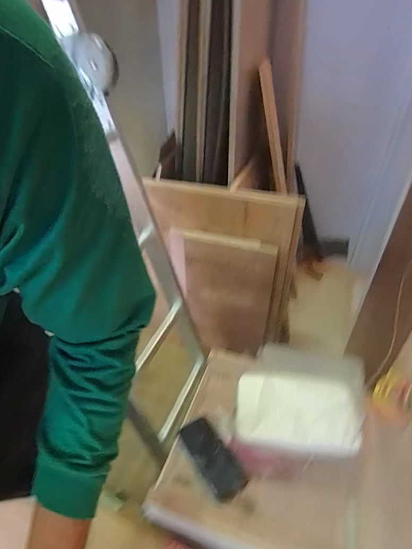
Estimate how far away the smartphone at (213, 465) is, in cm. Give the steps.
Edges: (188, 422), (237, 494)
Physical span across the line of sight ≈ 16.7 cm
Span in the image = √((237 - 188)² + (494 - 422)²) = 87 px
Focal length ≈ 330 px
Depth = focal length × physical span / span in the image = 330 × 16.7 / 87 = 63.3 cm
